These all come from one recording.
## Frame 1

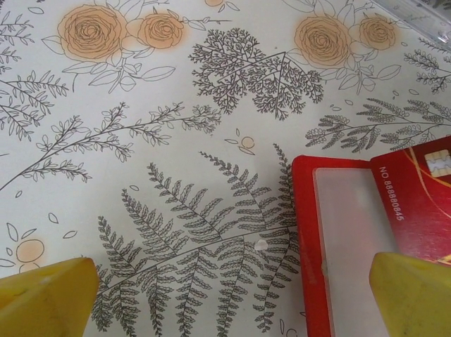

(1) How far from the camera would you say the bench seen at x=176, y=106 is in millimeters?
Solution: 161 mm
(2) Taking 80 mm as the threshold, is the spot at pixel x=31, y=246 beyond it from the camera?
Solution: yes
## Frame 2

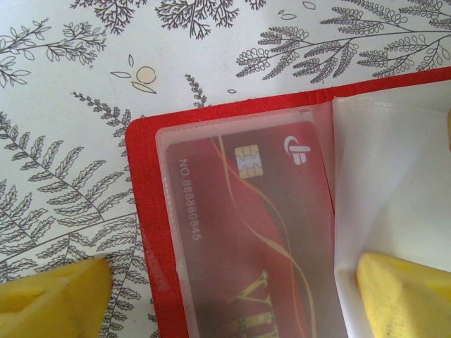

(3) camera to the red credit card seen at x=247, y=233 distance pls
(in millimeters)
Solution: 98 mm
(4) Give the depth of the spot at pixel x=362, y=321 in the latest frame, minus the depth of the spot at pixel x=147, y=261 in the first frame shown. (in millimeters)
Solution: -48 mm
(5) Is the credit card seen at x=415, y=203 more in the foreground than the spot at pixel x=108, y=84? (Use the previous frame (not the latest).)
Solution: yes
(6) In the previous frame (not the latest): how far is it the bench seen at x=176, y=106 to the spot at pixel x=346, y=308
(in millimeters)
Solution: 137 mm
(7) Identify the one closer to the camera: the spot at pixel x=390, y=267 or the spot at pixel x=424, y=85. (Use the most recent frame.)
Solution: the spot at pixel x=390, y=267
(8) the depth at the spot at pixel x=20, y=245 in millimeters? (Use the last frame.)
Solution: 96 mm
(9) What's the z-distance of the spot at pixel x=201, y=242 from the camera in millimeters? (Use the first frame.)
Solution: 145 mm
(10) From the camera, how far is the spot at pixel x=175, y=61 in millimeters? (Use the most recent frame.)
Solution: 107 mm
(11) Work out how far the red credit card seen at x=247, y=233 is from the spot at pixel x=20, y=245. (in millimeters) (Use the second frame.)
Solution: 81 mm
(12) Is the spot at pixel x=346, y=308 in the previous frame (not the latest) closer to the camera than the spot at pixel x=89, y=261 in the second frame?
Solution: no
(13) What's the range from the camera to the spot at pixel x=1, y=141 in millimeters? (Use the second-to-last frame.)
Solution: 146 mm
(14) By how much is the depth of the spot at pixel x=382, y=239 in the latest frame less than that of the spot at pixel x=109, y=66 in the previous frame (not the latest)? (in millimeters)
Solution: 65 mm
